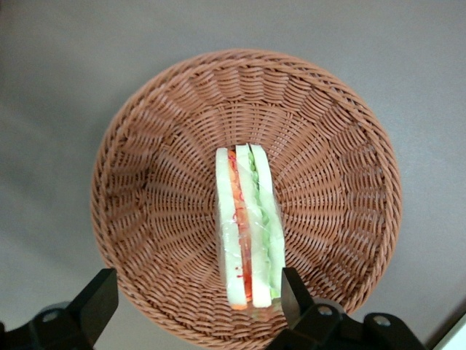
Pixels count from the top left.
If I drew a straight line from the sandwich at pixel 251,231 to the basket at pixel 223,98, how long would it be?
I get 0.140 m.
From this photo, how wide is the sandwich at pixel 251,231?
It measures about 0.050 m.
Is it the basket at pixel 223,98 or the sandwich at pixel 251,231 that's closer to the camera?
The sandwich is nearer.
